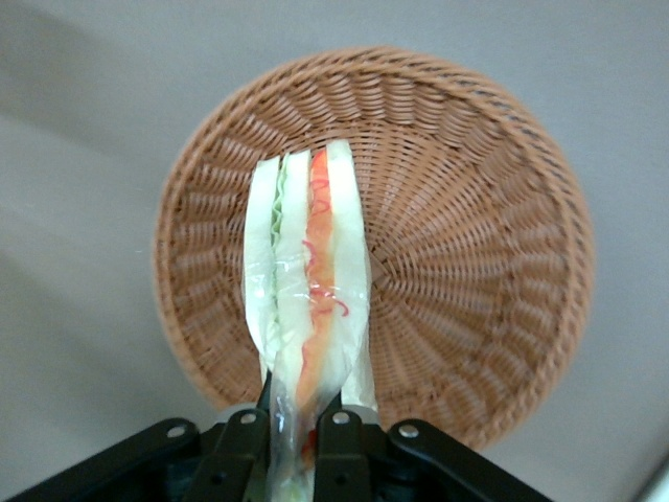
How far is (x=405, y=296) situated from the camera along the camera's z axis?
0.310 m

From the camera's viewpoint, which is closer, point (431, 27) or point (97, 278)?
point (431, 27)

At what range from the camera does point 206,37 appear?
30.3cm

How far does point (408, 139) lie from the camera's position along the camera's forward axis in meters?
0.288

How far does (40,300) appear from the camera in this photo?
36.6cm

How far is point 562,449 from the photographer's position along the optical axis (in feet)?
1.103

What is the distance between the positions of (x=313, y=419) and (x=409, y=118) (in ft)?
0.716

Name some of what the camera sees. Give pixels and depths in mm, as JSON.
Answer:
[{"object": "sandwich", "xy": [308, 282], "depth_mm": 143}, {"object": "reddish-brown wicker basket", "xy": [470, 251], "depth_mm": 296}]

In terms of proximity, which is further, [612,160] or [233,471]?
[612,160]

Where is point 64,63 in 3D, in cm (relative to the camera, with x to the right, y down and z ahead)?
(-21.6, -15.3, 31.9)

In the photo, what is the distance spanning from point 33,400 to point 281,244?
1.280 ft

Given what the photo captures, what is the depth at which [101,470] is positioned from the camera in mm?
94

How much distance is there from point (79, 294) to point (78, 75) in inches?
7.23

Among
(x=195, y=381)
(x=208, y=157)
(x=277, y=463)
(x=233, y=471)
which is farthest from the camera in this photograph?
(x=195, y=381)

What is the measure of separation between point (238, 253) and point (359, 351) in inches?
8.12

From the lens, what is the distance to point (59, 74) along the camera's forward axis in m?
0.322

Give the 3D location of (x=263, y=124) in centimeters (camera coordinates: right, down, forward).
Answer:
(-5.0, -8.9, 27.5)

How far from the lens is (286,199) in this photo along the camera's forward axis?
0.162 metres
